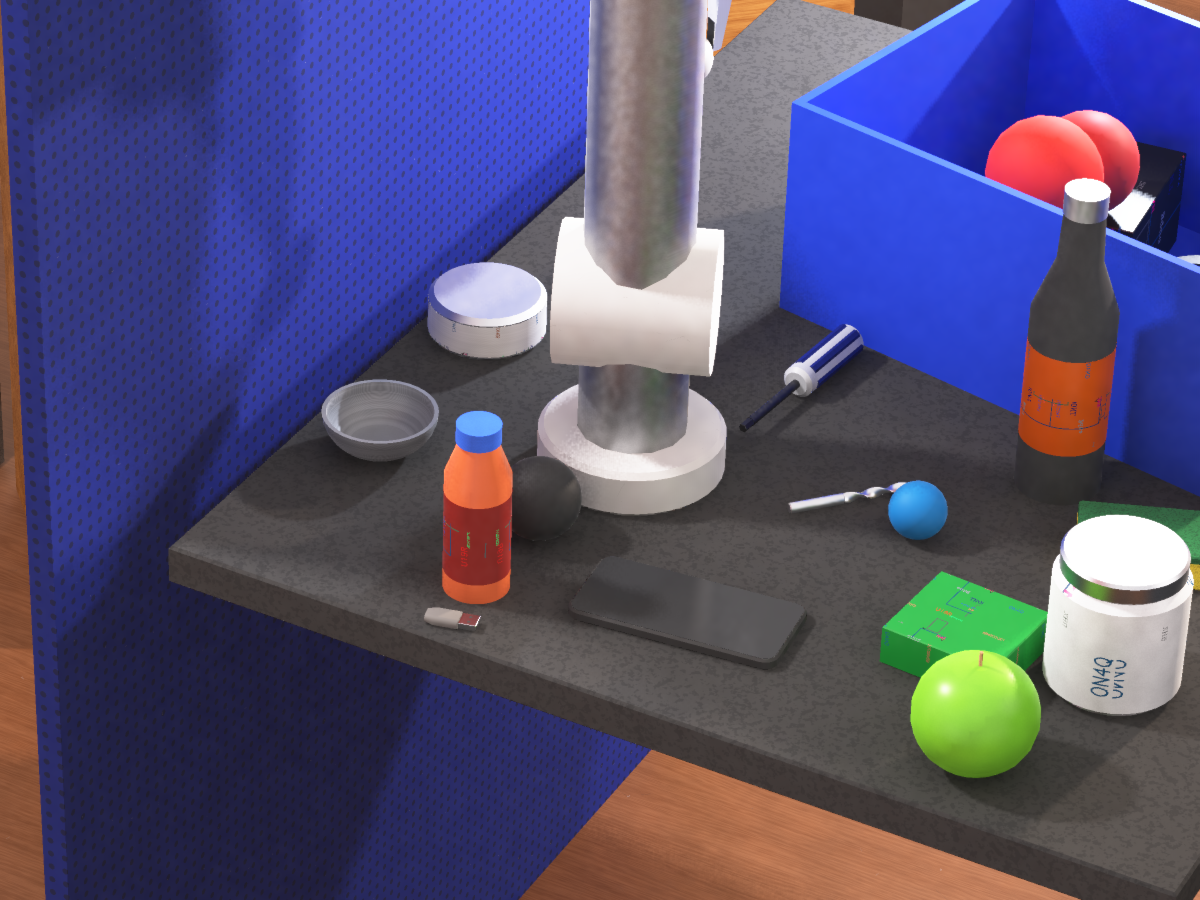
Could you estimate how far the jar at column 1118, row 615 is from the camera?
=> 2.79 m
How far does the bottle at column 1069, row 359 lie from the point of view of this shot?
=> 2.97 m
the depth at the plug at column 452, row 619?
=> 2.89 m
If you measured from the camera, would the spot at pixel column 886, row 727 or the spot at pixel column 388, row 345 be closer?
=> the spot at pixel column 886, row 727
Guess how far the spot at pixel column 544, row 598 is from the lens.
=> 2.93 m
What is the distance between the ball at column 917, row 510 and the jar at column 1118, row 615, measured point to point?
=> 0.22 m
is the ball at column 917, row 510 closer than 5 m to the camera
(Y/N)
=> Y
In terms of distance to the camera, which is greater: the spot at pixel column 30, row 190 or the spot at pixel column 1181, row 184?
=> the spot at pixel column 1181, row 184
